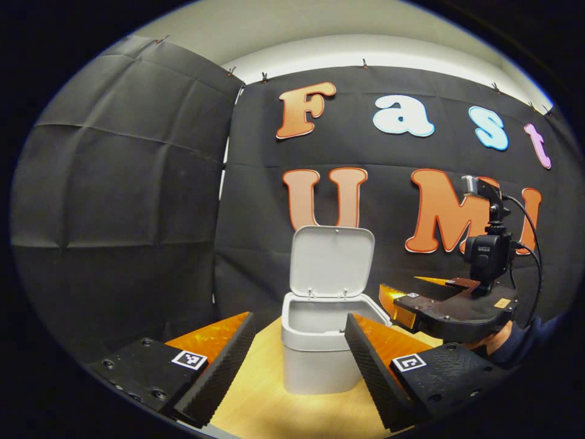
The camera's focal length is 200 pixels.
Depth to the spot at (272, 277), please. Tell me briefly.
Estimated at 84.2 cm.
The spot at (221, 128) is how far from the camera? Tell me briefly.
Somewhere near 88.7 cm.
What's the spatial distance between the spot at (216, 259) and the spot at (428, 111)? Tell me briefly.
Looks like 124.0 cm.
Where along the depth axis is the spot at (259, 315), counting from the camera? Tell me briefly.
I'd say 84.7 cm.
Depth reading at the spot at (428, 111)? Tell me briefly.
The depth is 53.5 cm.
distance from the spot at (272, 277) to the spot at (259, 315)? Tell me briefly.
It comes to 25.4 cm.
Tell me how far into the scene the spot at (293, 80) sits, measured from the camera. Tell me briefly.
The depth is 79.5 cm.
